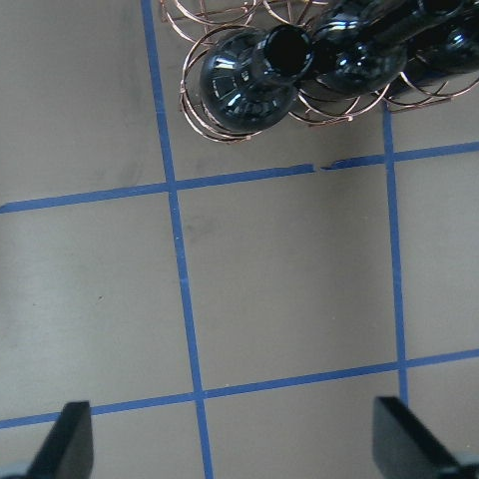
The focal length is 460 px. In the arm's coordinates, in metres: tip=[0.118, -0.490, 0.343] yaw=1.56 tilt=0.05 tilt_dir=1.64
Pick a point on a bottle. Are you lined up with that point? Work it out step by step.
Bottle: at (253, 104)
Spot straight below the gripper: (191, 265)
Offset right in the picture ≈ 0.040 m
Offset up in the picture ≈ 0.138 m
Picture right, in the arm's axes = (cos(yaw), sin(yaw)) = (cos(1.56), sin(1.56)) = (0.011, 1.000)
Picture up, in the arm's axes = (-sin(yaw), cos(yaw)) = (-1.000, 0.011)
Move = offset right * picture right + offset up * picture up = 0.040 * (0.011, 1.000) + 0.138 * (-1.000, 0.011) = (-0.138, 0.042) m
Goal = tip + move = (0.118, -0.490) + (-0.138, 0.042) = (-0.020, -0.448) m
Length of the move = sqrt((-0.138)^2 + 0.042^2) = 0.144 m
Lined up (within 0.02 m)? 0.144 >= 0.02, so no
